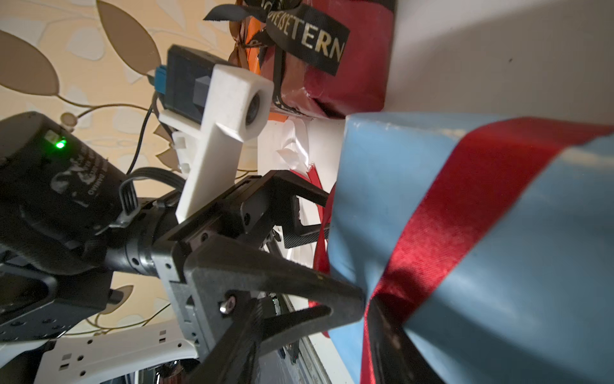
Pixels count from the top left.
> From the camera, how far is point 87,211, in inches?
5.7
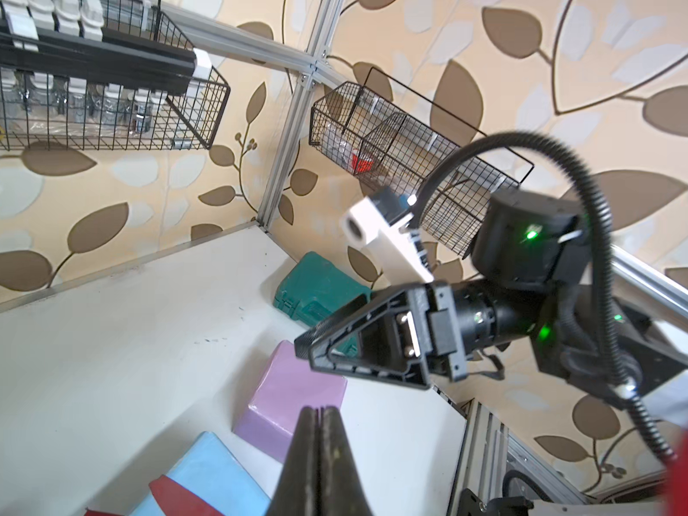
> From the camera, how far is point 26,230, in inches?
15.5
